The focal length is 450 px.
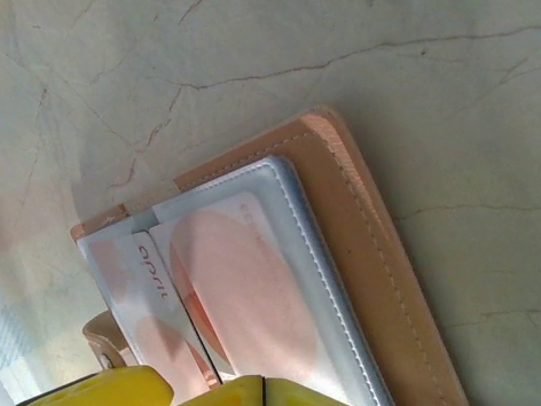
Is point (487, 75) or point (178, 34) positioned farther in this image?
point (178, 34)

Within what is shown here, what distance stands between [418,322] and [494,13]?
57 millimetres

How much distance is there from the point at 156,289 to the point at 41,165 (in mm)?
99

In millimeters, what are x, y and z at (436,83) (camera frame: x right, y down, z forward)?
(27, -20, 76)

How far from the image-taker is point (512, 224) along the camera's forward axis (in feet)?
0.250

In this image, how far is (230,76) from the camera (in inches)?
4.17

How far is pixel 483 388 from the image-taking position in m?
0.092

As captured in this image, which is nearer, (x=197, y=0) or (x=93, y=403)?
(x=197, y=0)

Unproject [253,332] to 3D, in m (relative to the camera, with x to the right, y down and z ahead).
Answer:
(-0.004, 0.034, 0.118)

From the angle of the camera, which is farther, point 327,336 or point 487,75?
point 327,336

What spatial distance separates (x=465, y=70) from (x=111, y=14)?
97 millimetres

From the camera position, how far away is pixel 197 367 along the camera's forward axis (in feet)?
0.493

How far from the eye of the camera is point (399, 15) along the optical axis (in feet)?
0.250

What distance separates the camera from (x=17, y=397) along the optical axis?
0.603 metres

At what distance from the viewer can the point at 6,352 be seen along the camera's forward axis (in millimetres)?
501

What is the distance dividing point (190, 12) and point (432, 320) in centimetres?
8.7

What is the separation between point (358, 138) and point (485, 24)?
0.029m

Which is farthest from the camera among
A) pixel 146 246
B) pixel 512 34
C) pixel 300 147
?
pixel 146 246

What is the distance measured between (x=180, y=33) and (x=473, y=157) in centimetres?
7.4

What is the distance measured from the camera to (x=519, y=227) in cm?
7.6

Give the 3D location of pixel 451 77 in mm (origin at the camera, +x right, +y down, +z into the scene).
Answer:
(29, -20, 74)

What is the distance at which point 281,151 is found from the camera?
0.093m

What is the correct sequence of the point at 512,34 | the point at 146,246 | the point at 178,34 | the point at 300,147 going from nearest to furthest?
the point at 512,34 → the point at 300,147 → the point at 178,34 → the point at 146,246
